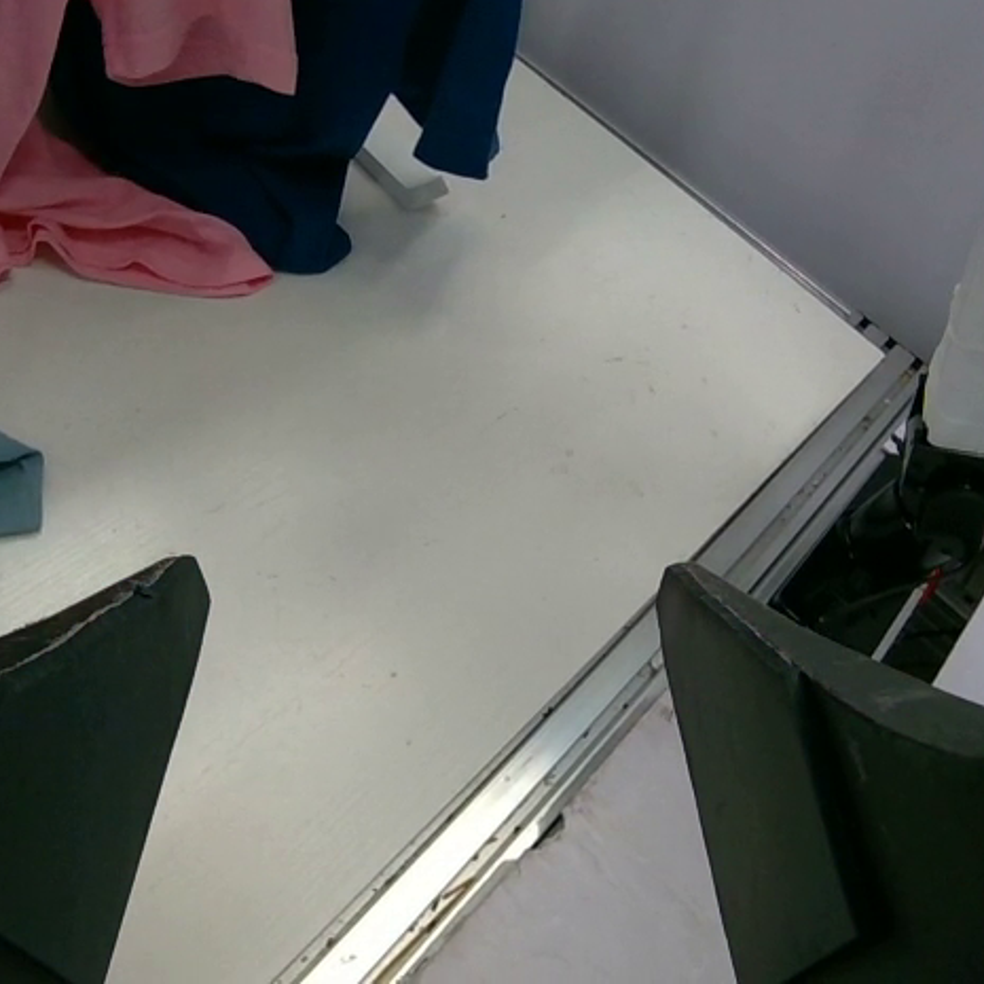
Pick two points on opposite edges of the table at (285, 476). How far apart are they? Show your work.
Real span ≈ 39.6 cm
Edge pixels: (86, 281), (530, 717)
Span in the image = √((530 − 86)² + (717 − 281)²) = 622 px
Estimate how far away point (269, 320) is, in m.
0.567
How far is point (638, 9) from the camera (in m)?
0.786
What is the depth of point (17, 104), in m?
0.482
